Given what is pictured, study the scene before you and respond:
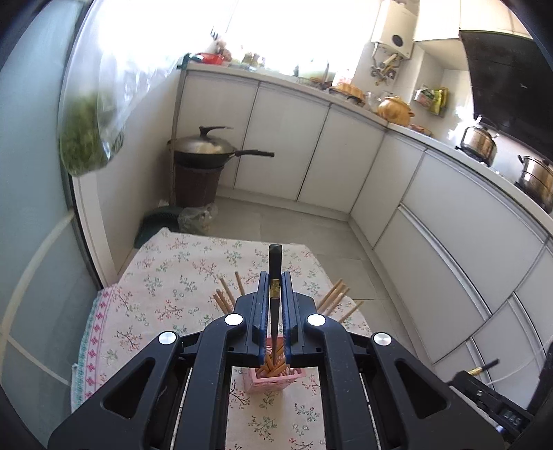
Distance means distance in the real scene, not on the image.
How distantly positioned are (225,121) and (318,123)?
0.515 metres

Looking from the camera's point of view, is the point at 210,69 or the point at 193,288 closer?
the point at 193,288

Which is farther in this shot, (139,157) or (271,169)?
(271,169)

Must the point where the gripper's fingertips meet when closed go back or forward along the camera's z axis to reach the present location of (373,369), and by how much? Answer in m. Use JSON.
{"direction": "back", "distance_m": 0.077}

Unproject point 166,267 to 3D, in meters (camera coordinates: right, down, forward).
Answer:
(-0.256, 0.097, 0.445)

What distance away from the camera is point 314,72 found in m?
1.205

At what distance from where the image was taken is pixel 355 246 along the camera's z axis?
4.193 feet

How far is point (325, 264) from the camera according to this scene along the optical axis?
1.065 meters

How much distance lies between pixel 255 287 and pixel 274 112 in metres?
0.928

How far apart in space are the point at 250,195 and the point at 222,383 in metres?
1.300

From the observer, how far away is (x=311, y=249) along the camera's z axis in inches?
45.06

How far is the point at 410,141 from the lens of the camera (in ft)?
2.972

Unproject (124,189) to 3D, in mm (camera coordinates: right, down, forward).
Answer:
(-549, -133, 618)

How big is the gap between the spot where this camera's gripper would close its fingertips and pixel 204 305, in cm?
33.6

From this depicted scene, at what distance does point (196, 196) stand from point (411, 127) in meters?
1.408

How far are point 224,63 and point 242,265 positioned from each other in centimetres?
143.4

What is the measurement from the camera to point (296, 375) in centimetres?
24.4

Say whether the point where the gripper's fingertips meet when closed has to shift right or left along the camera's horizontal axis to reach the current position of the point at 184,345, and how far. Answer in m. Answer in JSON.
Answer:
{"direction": "left", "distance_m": 0.034}

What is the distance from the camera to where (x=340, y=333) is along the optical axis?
0.219 feet

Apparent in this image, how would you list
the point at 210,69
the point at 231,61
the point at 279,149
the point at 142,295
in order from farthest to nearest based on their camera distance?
the point at 231,61 > the point at 279,149 > the point at 210,69 > the point at 142,295

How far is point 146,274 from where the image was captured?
1.351 feet

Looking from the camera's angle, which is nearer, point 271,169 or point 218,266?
point 218,266

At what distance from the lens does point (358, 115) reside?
3.465ft

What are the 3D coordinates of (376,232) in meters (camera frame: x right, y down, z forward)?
(0.577, 0.038, 1.129)

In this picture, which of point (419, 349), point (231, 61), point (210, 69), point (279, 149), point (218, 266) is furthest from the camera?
point (231, 61)

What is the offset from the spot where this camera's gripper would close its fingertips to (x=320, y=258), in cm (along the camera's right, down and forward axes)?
(23.6, 13.4, 97.3)

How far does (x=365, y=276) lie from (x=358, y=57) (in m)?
1.676
